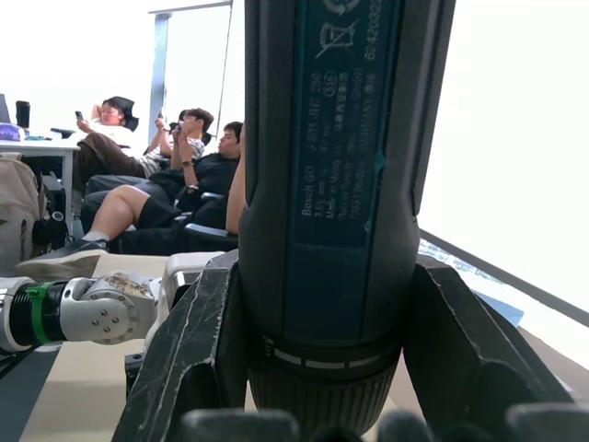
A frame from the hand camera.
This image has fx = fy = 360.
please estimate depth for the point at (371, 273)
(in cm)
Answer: About 6.7 cm
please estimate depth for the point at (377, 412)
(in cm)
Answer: About 8.8 cm
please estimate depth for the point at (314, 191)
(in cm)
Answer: About 6.2 cm
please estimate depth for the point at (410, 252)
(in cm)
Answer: About 7.0 cm
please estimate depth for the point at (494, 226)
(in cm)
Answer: About 96.4 cm
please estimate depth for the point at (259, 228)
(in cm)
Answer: About 6.7 cm
